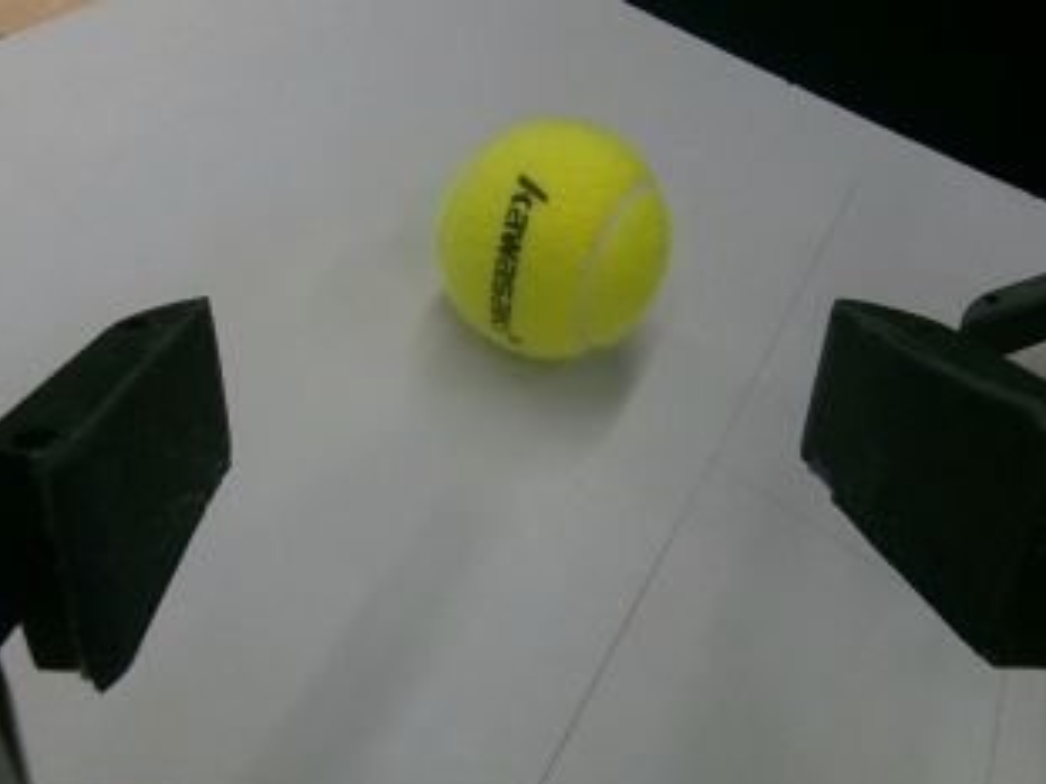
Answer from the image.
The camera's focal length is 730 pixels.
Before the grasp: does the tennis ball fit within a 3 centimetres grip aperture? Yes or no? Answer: no
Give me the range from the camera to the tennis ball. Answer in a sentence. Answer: The image puts the tennis ball at a depth of 18.1 centimetres.
